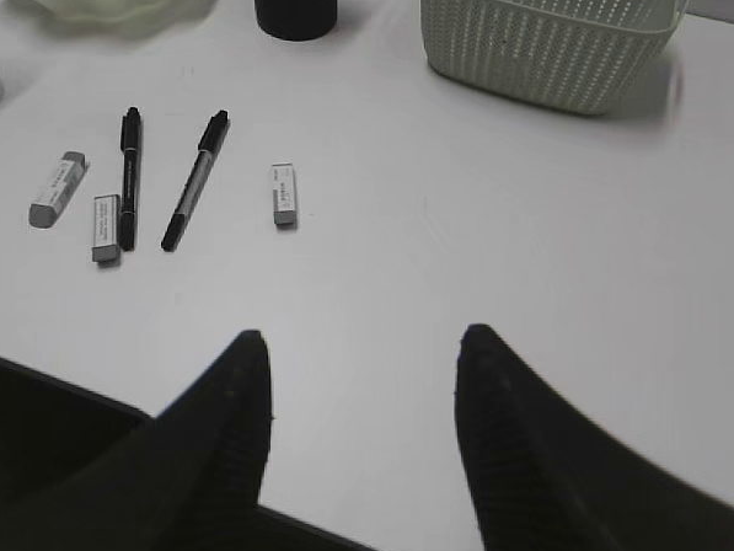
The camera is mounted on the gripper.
Input: At what distance from the camera does the point at column 722, row 159 appear? Reply in plain English.
Output: I'd say 465 millimetres.
Input: Give the pixel coordinates of any erasers.
Output: column 283, row 194
